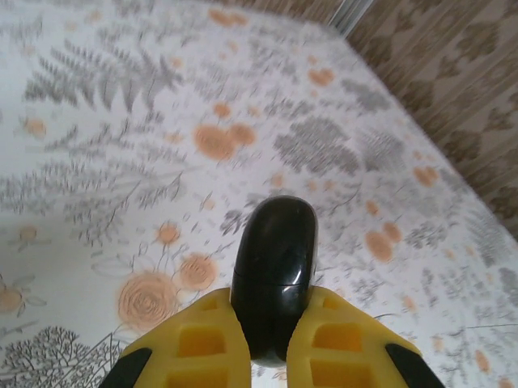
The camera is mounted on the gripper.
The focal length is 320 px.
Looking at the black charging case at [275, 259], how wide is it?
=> 1.9 centimetres
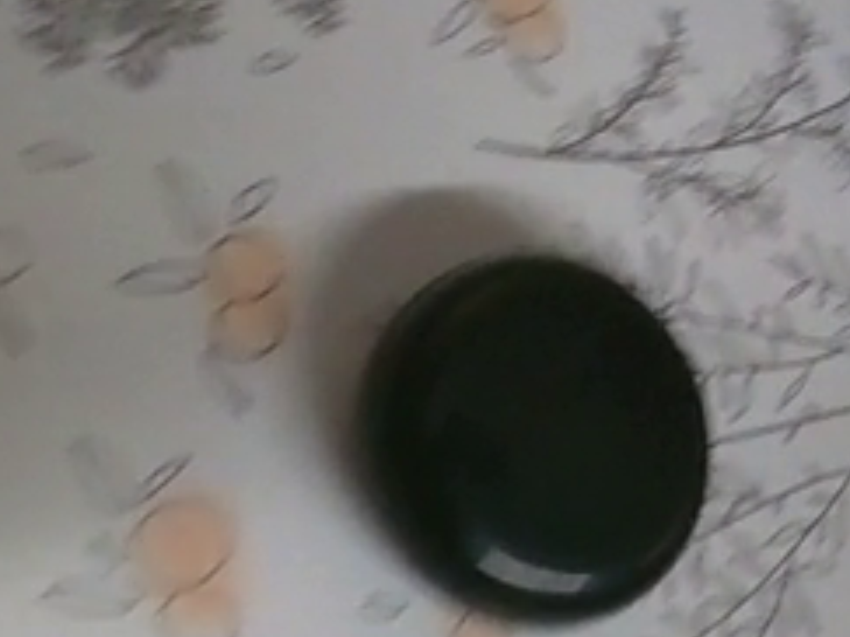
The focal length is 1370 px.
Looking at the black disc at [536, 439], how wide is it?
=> 4.8 centimetres
